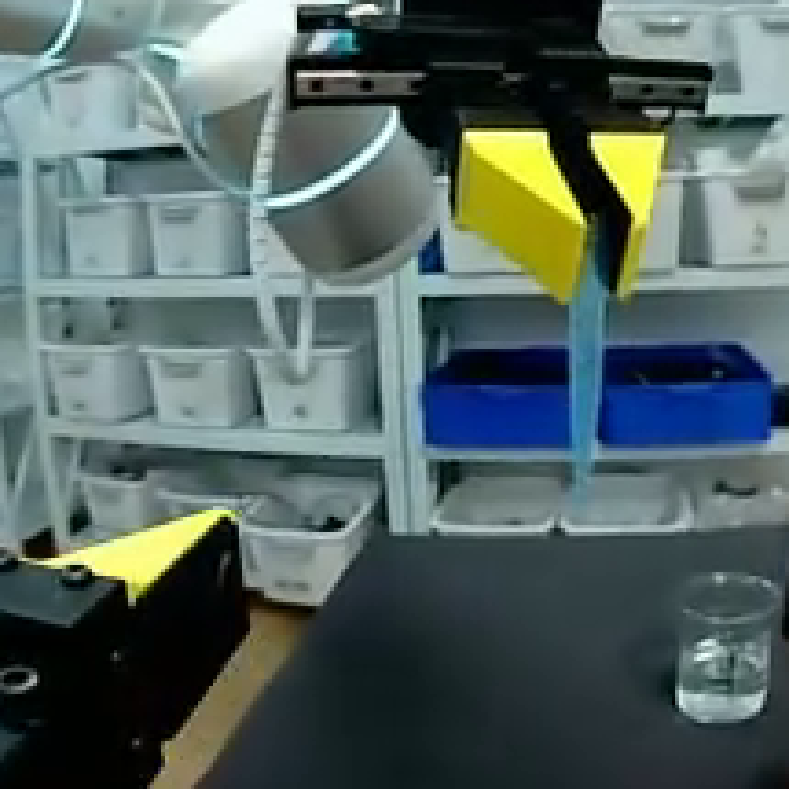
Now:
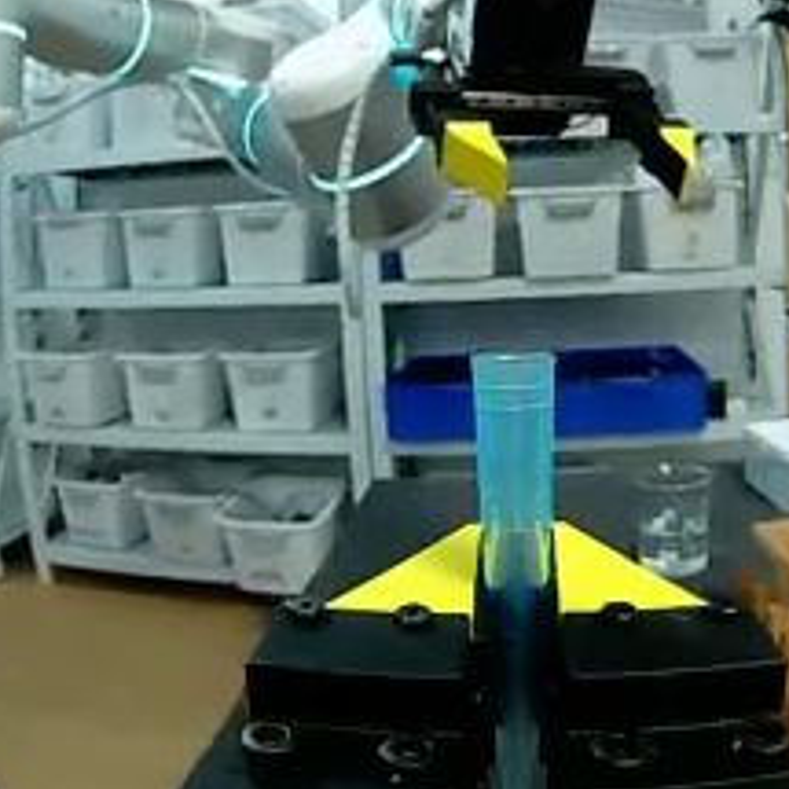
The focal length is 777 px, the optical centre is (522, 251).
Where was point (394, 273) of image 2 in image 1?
[434, 264]
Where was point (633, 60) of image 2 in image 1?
[695, 33]
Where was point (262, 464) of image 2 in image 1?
[293, 464]
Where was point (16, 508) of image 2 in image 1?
[39, 502]
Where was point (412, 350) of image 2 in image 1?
[456, 346]
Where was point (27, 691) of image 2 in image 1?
hidden
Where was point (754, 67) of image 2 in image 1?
out of view
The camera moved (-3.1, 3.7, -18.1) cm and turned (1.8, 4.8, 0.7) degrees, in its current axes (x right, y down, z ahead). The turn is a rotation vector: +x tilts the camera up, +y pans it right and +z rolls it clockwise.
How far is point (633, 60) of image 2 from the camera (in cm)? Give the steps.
Same point in image 1: (695, 33)
Lens distortion: too large to triangulate
Depth by eye ≈ 207.7 cm
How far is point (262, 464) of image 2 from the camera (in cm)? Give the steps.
Same point in image 1: (293, 464)
Lens distortion: too large to triangulate
Depth by eye ≈ 238.4 cm
